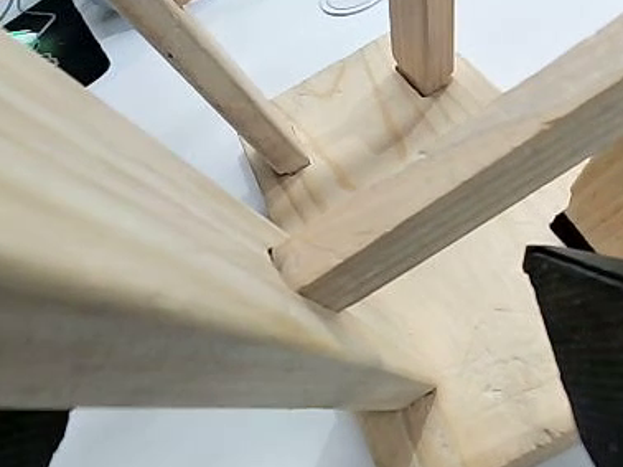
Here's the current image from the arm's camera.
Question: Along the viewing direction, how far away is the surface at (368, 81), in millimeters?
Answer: 286 mm

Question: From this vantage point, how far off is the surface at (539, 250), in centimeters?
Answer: 8.8 cm

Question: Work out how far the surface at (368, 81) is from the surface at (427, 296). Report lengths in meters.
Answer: 0.153 m

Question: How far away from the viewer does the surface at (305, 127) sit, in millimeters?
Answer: 282 mm

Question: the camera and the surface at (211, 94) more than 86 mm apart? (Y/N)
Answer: Y

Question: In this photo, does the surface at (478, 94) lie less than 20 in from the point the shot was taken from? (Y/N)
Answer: Y

